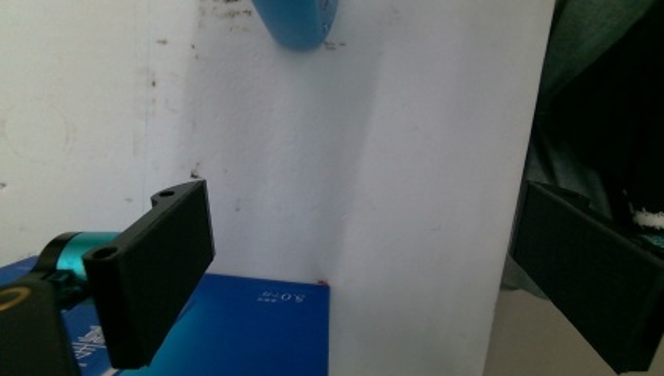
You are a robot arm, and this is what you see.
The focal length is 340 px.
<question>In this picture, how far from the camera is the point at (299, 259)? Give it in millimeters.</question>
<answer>It's about 277 mm away.</answer>
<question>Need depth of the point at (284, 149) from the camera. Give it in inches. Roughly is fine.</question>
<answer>Its depth is about 10 in.</answer>
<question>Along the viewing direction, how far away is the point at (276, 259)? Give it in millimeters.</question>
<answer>Approximately 277 mm.</answer>
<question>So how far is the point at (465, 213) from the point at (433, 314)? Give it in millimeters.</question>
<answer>About 89 mm.</answer>
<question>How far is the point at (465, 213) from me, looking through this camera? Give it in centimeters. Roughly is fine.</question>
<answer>Maybe 27 cm.</answer>
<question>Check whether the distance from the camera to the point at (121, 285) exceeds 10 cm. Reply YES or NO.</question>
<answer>NO</answer>
